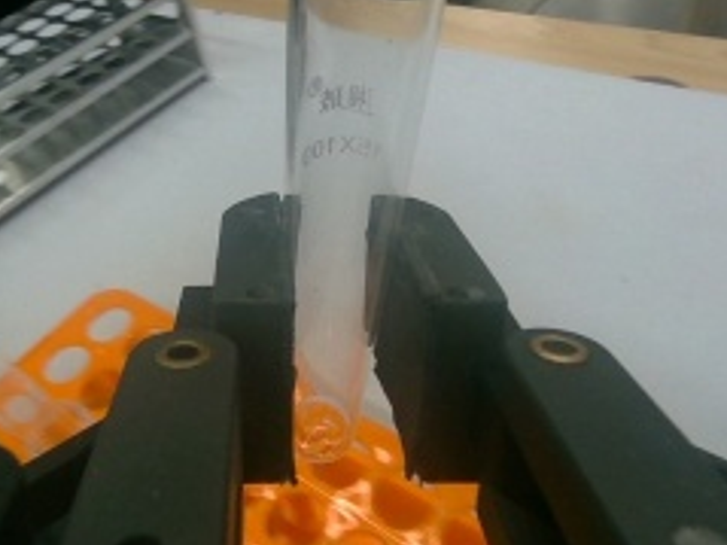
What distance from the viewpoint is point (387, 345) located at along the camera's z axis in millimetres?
92

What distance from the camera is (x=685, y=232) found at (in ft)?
1.059

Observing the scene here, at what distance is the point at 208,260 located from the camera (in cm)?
34.3

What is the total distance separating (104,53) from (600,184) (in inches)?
12.23

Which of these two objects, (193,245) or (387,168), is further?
(193,245)

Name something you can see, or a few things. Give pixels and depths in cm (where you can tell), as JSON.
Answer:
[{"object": "orange rack", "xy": [354, 540], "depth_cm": 18.7}, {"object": "clear glass test tube", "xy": [354, 123]}]

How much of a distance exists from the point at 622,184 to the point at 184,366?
1.065 ft

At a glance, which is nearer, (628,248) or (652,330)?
(652,330)

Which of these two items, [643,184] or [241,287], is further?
[643,184]

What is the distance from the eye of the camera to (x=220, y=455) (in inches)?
2.23

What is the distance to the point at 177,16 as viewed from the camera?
441 millimetres

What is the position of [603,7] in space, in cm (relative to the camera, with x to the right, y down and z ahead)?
(66.9, -74.8, 193.7)

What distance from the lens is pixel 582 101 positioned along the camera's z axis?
406 mm

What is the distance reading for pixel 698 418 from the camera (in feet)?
0.842

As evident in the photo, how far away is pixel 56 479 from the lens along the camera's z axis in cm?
6.4

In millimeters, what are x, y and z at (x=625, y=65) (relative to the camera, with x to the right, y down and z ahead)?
(173, -139, 463)

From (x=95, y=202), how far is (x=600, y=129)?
297mm

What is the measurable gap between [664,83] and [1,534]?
1.541ft
